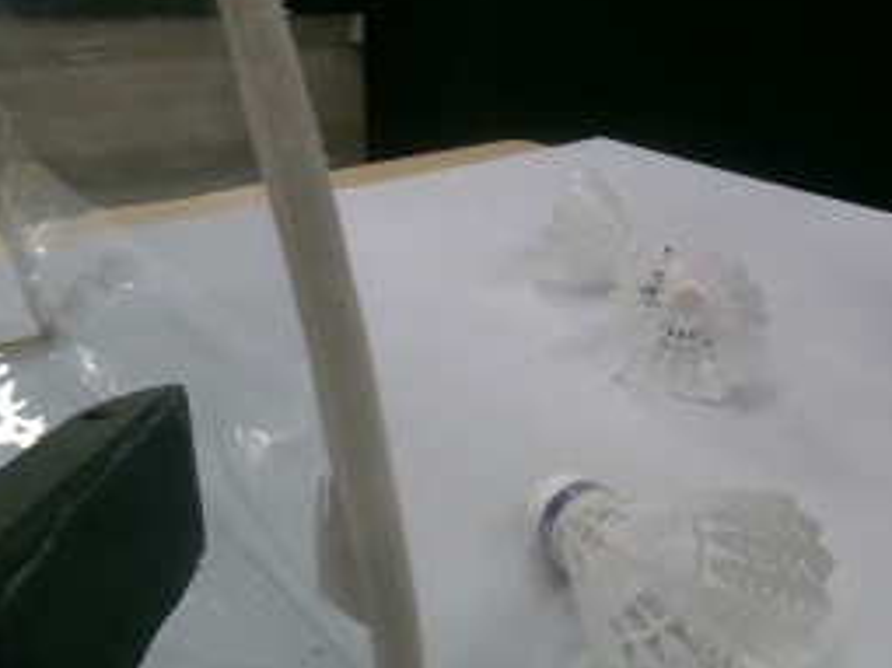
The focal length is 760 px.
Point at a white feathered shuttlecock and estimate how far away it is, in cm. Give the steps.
Pixel: (603, 246)
Edges: (553, 210), (622, 279)
Span in pixels = sqrt((622 - 553)**2 + (279 - 210)**2) = 98 px
Actual span ~ 4.9 cm
Distance from the camera = focal length * actual span / span in pixels = 760 * 4.9 / 98 = 38.0 cm
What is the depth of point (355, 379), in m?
0.129
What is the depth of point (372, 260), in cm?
41.7
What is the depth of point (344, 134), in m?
1.410
